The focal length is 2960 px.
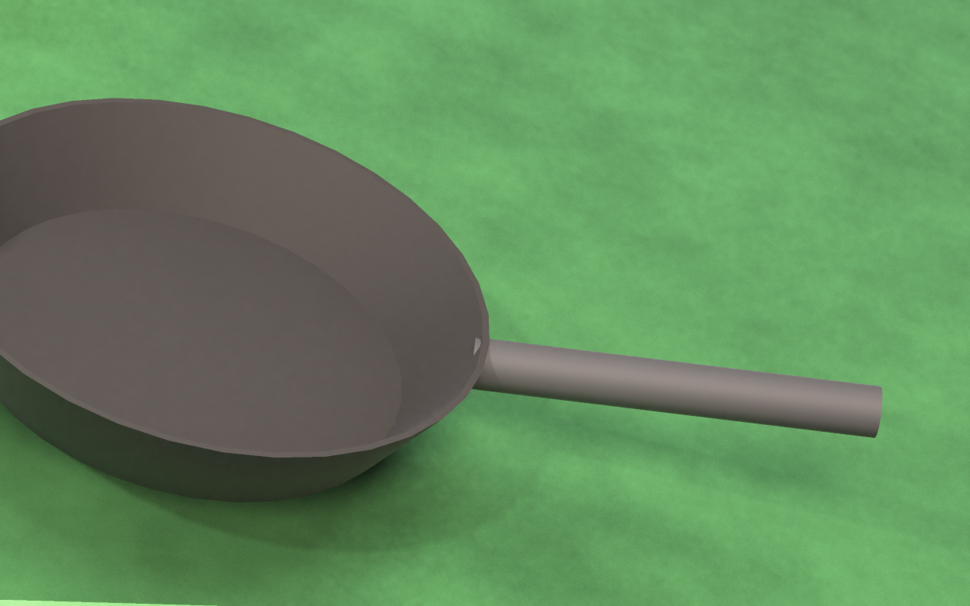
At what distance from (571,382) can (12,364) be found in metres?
0.240

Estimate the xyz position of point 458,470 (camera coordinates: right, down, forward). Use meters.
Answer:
(-0.011, 0.070, 1.240)

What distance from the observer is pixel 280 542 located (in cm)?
117.0

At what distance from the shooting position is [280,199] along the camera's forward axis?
52.15 inches

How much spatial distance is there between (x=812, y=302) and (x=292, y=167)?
27.1cm

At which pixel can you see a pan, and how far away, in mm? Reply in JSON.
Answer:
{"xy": [275, 311], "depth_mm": 1284}

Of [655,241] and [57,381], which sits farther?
[655,241]

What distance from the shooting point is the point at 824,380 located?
1245 mm

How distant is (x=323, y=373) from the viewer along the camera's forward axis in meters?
1.259

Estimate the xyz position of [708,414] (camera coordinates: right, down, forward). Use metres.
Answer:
(0.094, 0.047, 1.242)

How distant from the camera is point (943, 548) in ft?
4.255

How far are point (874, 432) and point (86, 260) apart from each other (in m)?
0.344

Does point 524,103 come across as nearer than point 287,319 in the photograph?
No

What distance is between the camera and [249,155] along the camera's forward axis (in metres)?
1.324

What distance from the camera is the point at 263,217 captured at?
4.349 feet

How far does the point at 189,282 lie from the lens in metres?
1.283

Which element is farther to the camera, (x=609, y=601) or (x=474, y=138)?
(x=474, y=138)

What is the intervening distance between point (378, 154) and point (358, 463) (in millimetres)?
274
